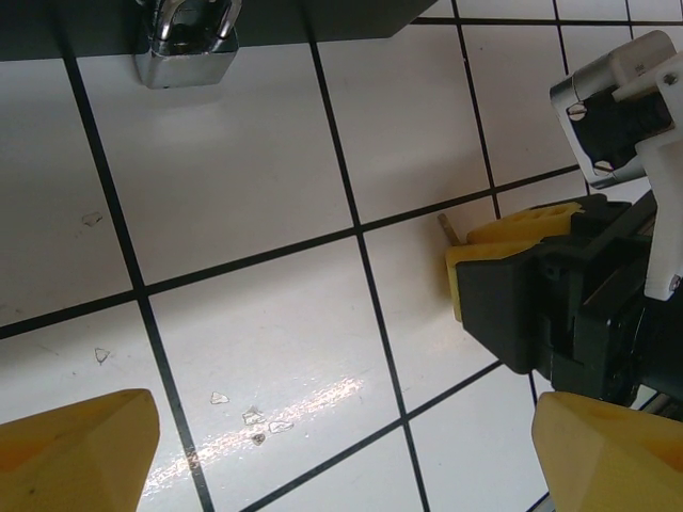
**the black box seen at <320, 16> further from lens than the silver padlock seen at <187, 48>
Yes or no?**
Yes

**Tell me how far into the scene the surface at <454, 225> sits, measured from the camera. Round it. Say it as you would aloud.**
Twenty-four centimetres

**Which is the more faraway one, the surface at <46, 96> or the surface at <618, 475>?**
The surface at <46, 96>

**Can you tell how far the surface at <195, 370> is from the camera? Round it. Say it as you would aloud.**
Seventeen centimetres

**What is the true 3D distance from the surface at <451, 62> to the silver padlock seen at <187, 48>? Round it. Say it as you would aloud.**
Sixteen centimetres

**Please report the distance between the lens and the surface at <208, 459>. Round it. Say it as you would aloud.**
Seventeen centimetres

**How far from the camera would you say the surface at <646, 492> is? Round it. Say it as you would aloud.**
Six centimetres

